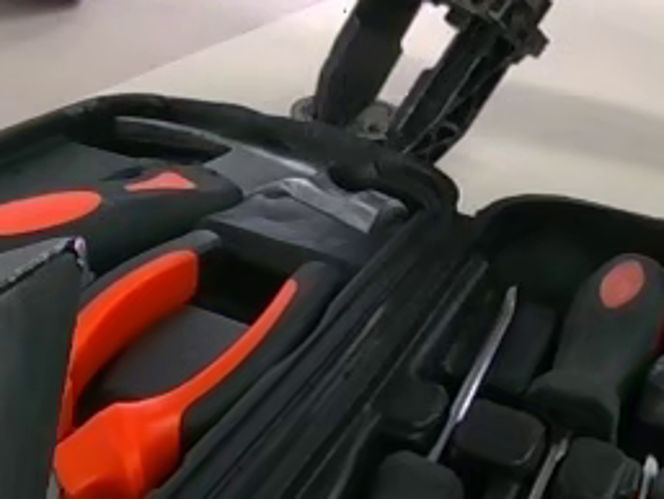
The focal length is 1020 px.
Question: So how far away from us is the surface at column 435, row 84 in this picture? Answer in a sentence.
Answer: I'd estimate 37.5 cm.

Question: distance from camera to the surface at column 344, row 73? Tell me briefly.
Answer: About 39.2 cm.

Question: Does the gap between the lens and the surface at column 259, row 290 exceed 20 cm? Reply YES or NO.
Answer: YES

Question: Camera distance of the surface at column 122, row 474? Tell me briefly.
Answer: Depth: 19.4 cm.

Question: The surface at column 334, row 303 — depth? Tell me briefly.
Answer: Roughly 25.1 cm from the viewpoint.

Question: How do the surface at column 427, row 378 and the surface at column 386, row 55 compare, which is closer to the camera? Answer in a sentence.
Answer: It's the surface at column 427, row 378.

